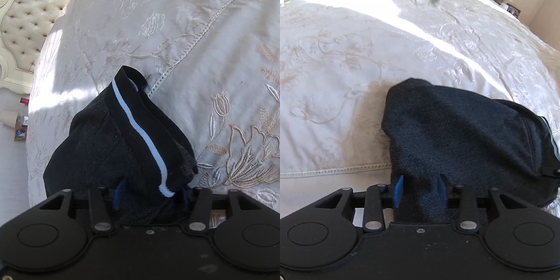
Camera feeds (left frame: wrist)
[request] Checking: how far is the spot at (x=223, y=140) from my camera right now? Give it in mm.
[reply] Roughly 124 mm.
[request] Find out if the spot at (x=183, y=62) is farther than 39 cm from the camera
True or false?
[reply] False.
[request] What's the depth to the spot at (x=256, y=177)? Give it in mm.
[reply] Roughly 100 mm.
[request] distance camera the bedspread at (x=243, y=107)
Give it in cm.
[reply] Roughly 11.3 cm.
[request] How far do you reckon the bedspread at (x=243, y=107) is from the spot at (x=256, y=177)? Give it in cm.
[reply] Roughly 6.0 cm.
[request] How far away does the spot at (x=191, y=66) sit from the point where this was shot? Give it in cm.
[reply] Roughly 15.6 cm.
